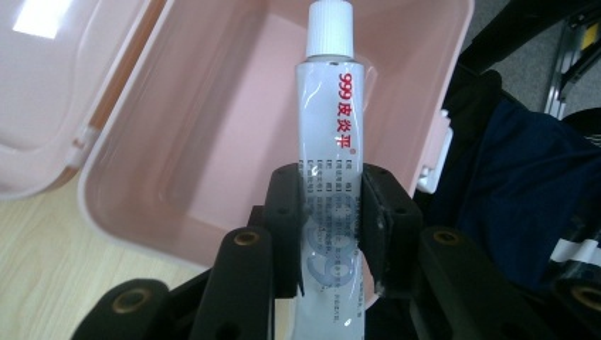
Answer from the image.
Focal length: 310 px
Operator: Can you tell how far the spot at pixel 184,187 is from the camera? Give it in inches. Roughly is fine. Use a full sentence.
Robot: Seen from the camera, the spot at pixel 184,187 lies at a depth of 10 in.
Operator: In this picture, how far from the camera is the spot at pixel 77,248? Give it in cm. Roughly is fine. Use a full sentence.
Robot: In this image, the depth of the spot at pixel 77,248 is roughly 25 cm.
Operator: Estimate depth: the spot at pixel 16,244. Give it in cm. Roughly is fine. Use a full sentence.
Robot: From the viewpoint of this photo, the spot at pixel 16,244 is 24 cm away.
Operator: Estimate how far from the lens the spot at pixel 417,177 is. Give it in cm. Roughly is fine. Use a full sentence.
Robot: From the lens, the spot at pixel 417,177 is about 17 cm away.
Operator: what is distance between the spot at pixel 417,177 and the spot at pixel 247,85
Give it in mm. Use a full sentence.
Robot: The 3D distance between the spot at pixel 417,177 and the spot at pixel 247,85 comes to 178 mm.
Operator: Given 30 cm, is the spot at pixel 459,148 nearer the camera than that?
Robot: no
